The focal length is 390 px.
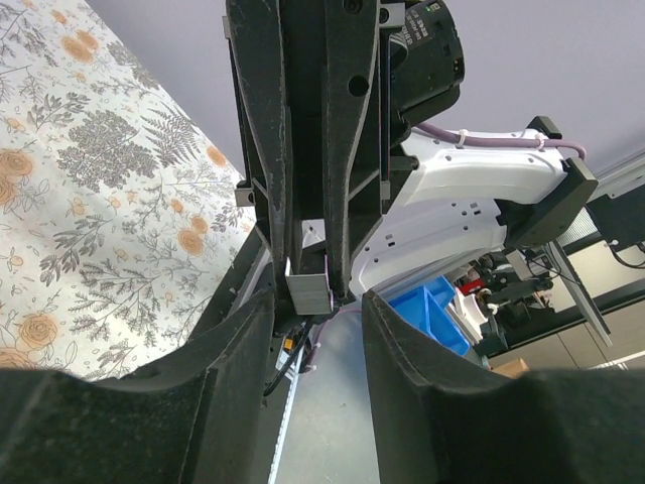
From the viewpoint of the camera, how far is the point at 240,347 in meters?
0.092

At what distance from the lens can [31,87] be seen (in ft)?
1.421

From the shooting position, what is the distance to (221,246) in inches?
22.18

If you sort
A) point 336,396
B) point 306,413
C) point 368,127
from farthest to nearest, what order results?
point 336,396 > point 306,413 > point 368,127

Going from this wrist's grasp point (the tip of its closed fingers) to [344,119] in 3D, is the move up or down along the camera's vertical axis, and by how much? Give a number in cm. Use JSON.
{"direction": "up", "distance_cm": 6.6}

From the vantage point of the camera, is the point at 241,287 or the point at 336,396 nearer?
the point at 241,287

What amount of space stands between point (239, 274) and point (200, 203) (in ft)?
0.395

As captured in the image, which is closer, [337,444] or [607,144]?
[337,444]

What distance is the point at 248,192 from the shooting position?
7.84 inches

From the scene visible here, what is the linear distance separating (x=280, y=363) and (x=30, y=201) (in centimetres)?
34.3

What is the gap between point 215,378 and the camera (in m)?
0.071

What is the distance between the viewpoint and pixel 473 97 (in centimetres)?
67.2

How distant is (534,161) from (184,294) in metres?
0.400

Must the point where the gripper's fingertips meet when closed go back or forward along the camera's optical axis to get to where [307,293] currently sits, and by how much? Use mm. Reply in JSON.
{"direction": "back", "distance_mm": 23}

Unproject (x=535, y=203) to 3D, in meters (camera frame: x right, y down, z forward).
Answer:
(0.220, -0.046, 0.407)

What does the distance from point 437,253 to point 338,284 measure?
35.9 centimetres

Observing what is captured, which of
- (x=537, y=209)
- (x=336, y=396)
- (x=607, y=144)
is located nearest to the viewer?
(x=537, y=209)

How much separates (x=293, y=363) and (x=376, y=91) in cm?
45.9

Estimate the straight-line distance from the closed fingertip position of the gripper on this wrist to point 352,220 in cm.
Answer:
4.7

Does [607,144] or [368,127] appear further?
[607,144]

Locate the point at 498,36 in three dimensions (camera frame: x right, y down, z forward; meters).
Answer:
(0.278, -0.337, 0.621)

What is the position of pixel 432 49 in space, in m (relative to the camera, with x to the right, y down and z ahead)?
(0.065, -0.118, 0.233)

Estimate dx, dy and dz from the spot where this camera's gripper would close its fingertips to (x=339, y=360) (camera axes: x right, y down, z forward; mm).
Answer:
(28, 172, 512)

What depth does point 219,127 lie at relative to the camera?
728 millimetres

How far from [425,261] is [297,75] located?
0.346m

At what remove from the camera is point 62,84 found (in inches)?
18.63

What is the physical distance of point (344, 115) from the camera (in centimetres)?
14.5
